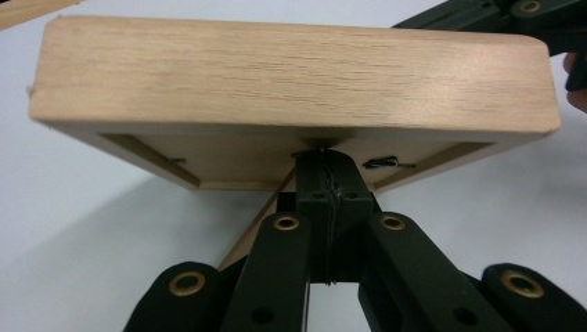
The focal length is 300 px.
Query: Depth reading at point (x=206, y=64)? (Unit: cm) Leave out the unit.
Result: 6.9
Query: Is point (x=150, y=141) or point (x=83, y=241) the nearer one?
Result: point (x=150, y=141)
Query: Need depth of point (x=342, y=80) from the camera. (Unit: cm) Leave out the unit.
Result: 7.1
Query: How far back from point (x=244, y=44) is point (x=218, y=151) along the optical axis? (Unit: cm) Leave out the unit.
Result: 4.5
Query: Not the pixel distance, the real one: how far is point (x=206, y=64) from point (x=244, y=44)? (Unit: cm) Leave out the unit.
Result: 1.0
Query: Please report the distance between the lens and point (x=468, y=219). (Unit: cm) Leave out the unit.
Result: 18.0
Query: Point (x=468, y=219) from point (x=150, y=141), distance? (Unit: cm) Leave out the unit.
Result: 17.8
